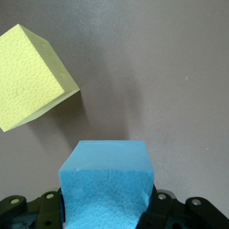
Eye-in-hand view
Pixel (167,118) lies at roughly 212 mm from the camera.
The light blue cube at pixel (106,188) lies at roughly 113 mm from the camera.
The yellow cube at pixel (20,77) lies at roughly 145 mm from the camera.
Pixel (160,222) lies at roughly 83 mm from the camera.
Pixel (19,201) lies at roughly 110 mm from the camera.
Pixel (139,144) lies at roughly 153 mm from the camera.
